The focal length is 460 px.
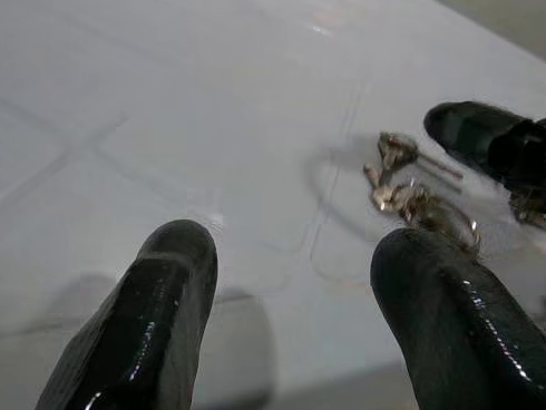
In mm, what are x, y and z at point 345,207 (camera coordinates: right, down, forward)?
(33, 1, 210)

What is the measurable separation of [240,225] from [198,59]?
0.574ft

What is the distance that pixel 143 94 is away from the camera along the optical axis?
0.818ft

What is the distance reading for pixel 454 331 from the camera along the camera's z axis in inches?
2.73

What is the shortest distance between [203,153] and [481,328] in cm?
16.9

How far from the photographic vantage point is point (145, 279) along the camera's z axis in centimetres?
7.3

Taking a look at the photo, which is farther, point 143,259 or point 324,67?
point 324,67

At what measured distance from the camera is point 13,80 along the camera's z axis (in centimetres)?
22.7

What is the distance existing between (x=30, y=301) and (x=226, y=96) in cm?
17.8

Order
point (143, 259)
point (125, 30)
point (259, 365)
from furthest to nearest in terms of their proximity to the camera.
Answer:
point (125, 30)
point (259, 365)
point (143, 259)

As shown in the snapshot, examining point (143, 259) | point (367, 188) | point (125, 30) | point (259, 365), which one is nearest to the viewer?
point (143, 259)

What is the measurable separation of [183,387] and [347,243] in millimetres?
124

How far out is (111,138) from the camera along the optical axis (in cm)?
20.7

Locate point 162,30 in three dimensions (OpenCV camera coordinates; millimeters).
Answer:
(-84, -132, 343)

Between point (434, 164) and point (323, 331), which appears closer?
point (323, 331)

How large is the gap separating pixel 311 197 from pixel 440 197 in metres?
0.074

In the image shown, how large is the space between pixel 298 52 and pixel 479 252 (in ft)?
0.780

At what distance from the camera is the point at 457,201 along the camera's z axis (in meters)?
0.237

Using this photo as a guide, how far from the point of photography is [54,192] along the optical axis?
167 mm

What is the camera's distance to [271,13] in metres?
0.458

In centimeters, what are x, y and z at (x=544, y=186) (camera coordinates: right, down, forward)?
(10.9, -0.7, 18.5)

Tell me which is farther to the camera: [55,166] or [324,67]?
[324,67]

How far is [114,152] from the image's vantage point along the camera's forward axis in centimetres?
19.8
